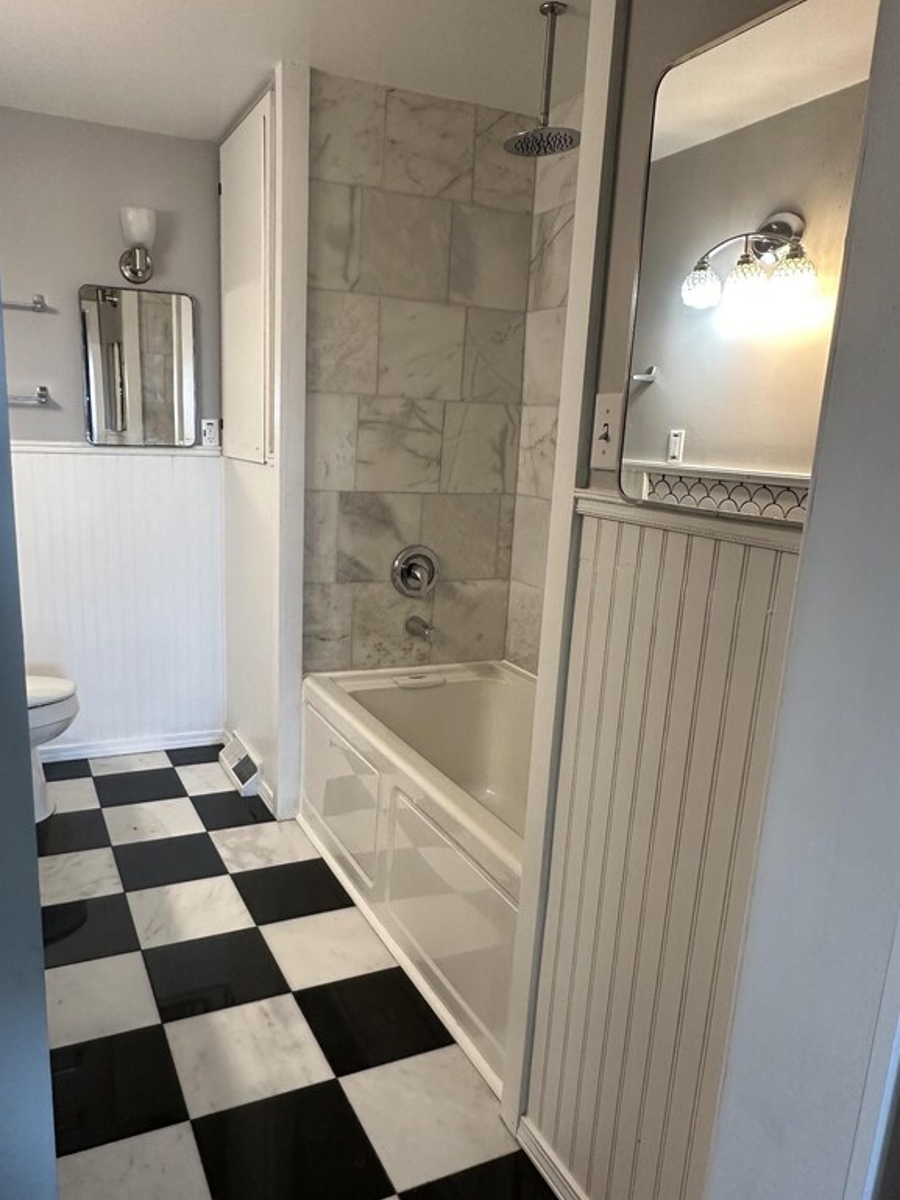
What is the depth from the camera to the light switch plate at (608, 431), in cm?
137.7
